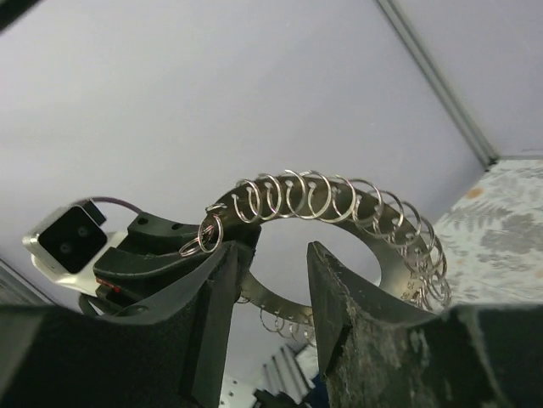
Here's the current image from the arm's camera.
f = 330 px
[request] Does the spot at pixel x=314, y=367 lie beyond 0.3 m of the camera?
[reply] yes
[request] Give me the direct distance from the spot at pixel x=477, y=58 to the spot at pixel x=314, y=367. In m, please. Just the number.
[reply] 0.749
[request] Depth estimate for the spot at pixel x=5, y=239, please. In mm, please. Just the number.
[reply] 702
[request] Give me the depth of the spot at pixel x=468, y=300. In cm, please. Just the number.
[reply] 57.7
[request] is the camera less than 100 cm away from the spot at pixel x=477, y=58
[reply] yes
